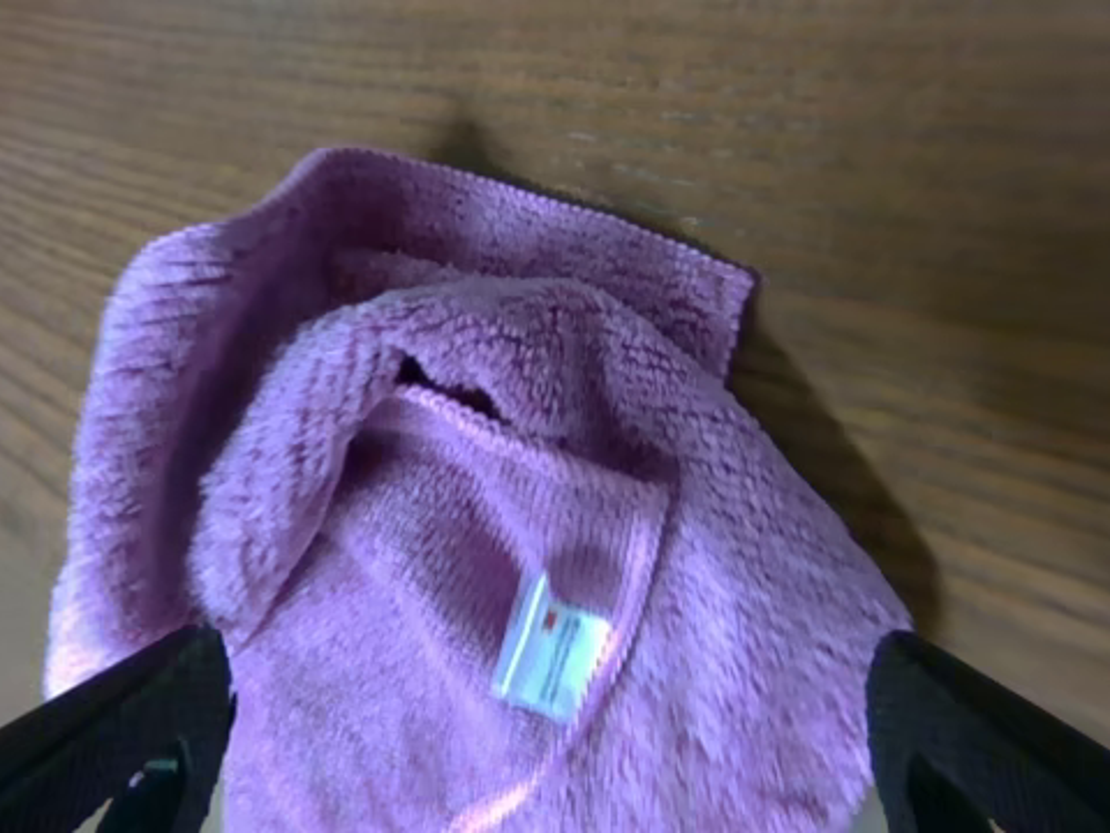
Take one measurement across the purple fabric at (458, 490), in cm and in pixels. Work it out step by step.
Real size ≈ 13.1 cm
Edges: (72, 492), (807, 489)
Size in pixels = sqrt((807 - 72)^2 + (492 - 489)^2) = 735 px
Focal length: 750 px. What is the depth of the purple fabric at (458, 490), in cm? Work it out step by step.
Depth = focal length * real size / size in pixels = 750 * 13.1 / 735 = 13.4 cm
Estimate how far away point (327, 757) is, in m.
0.17
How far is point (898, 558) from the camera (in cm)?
13.9
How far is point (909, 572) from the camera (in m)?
0.14
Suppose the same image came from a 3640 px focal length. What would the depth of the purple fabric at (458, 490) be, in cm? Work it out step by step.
Depth = focal length * real size / size in pixels = 3640 * 13.1 / 735 = 64.9 cm
